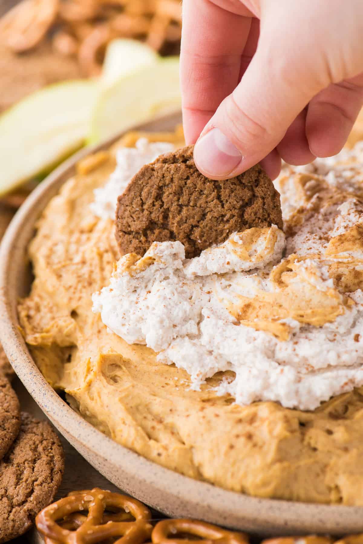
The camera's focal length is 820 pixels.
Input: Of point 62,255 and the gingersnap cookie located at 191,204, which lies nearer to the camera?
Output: The gingersnap cookie located at 191,204 is closer to the camera.
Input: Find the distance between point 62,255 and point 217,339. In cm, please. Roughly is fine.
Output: My estimate is 8 centimeters.
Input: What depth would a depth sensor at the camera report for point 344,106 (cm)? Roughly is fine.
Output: I'd say 26 centimeters.
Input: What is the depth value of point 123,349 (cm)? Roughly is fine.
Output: Depth: 24 centimeters.
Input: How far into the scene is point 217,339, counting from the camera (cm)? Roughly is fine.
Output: That's 23 centimeters.
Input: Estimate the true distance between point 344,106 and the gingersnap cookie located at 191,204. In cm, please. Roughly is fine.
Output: Estimated: 6 centimeters.
